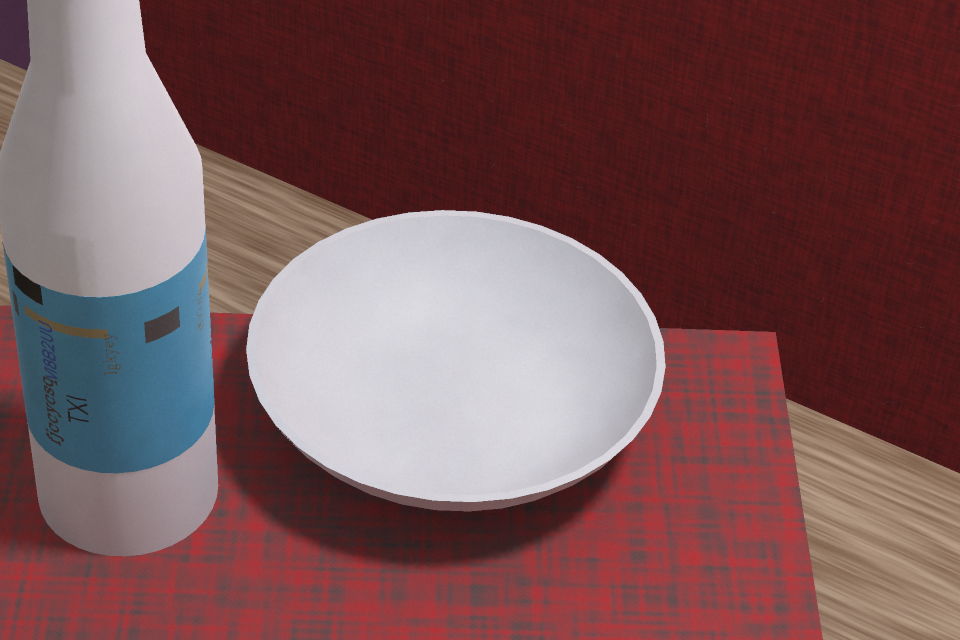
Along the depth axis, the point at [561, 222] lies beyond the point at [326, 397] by 53 centimeters.
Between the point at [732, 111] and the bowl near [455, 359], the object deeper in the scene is the point at [732, 111].
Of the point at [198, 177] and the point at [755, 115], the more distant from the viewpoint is the point at [755, 115].
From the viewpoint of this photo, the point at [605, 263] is 76 centimeters away.
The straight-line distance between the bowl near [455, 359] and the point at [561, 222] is 52 centimeters.
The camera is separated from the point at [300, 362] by 74 centimeters.
